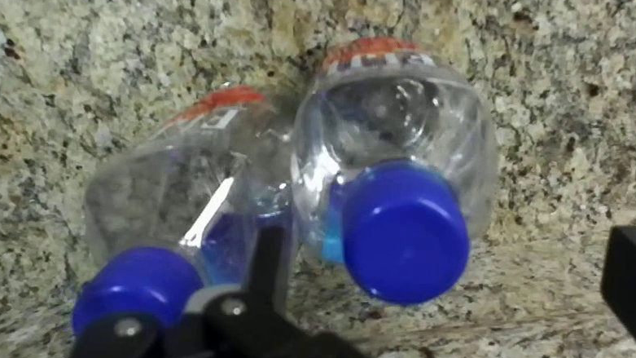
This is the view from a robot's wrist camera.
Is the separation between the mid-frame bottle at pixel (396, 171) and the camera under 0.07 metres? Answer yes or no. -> no
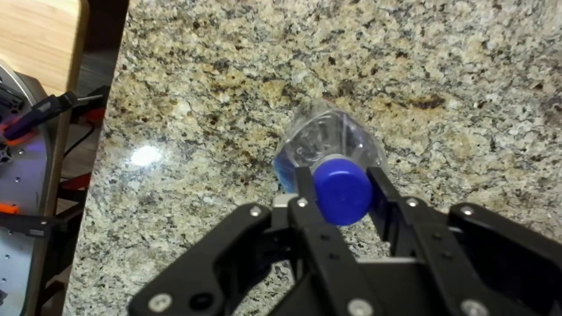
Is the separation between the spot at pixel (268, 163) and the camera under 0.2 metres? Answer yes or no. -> no
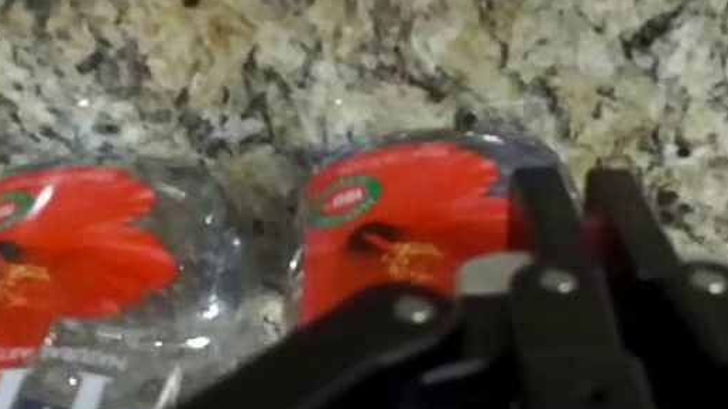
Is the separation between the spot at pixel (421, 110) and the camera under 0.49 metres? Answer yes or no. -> yes
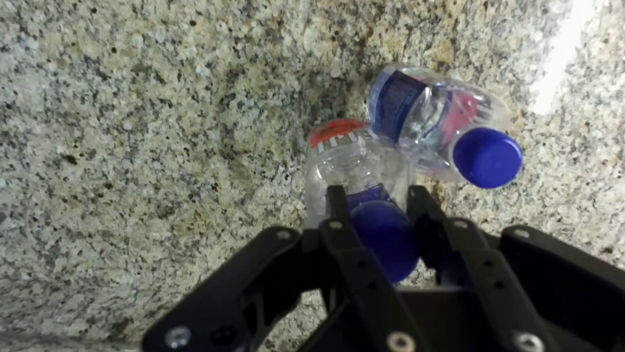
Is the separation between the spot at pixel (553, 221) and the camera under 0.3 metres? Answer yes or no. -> no
